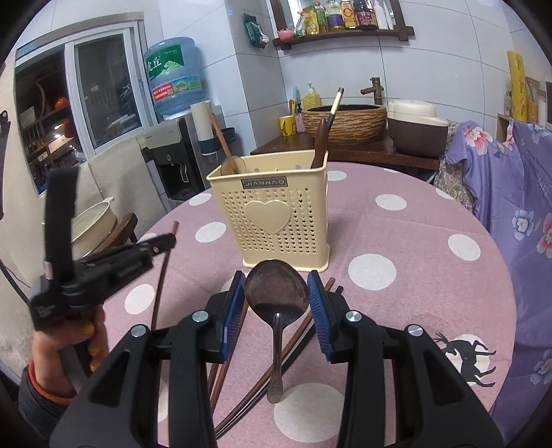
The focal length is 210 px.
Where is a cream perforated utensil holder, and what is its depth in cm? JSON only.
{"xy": [275, 209], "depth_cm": 24.7}
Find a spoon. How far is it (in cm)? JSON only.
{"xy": [276, 293], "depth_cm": 11.1}
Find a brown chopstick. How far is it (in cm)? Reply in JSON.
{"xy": [246, 400], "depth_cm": 15.7}
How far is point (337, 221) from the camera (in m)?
0.38
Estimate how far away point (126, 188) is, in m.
0.86
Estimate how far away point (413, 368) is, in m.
0.05
